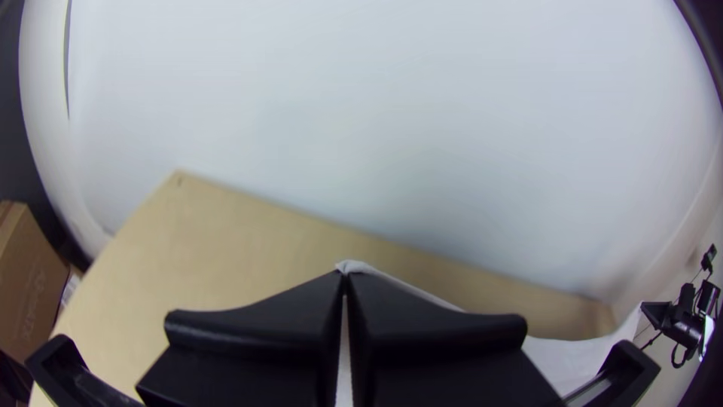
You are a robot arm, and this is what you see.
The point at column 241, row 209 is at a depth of 33.6 centimetres.
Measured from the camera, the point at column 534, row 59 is 21.4 centimetres away.
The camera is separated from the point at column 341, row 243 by 34.8 centimetres.
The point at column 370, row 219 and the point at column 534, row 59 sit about 32.7 centimetres from each other.
